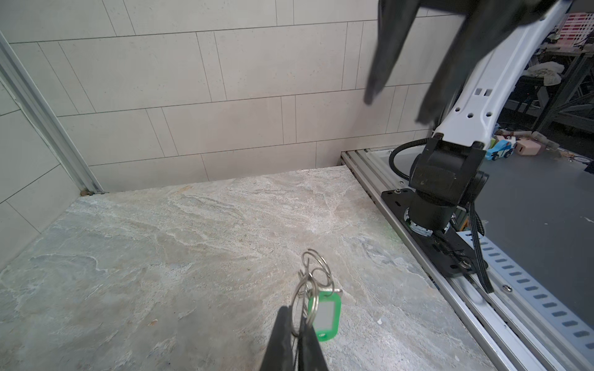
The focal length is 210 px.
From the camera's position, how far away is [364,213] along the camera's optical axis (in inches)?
17.01

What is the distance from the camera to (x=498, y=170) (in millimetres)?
513

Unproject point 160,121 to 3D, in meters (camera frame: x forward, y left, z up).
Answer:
(0.529, 0.322, 0.180)

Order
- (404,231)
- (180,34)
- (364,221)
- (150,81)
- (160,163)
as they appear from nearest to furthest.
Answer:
(404,231) → (364,221) → (180,34) → (150,81) → (160,163)

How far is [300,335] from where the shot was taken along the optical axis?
0.248 feet

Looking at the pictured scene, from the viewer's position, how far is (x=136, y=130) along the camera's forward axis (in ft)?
1.740

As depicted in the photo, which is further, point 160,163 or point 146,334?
point 160,163

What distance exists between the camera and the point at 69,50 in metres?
0.430

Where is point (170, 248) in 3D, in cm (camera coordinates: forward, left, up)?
(38.7, 21.5, -8.9)

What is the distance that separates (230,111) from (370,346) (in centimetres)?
53.6

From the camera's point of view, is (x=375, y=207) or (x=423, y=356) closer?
(x=423, y=356)

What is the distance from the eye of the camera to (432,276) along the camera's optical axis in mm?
317

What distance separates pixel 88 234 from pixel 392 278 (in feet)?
1.919

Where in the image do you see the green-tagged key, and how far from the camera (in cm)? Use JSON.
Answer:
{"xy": [324, 317], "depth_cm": 12.9}

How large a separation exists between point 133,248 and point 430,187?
52.2 cm

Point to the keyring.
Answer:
(303, 297)

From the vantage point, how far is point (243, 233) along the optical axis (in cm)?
40.7

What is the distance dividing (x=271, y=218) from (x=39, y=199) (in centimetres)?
52.2

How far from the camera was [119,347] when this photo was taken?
26.5 cm
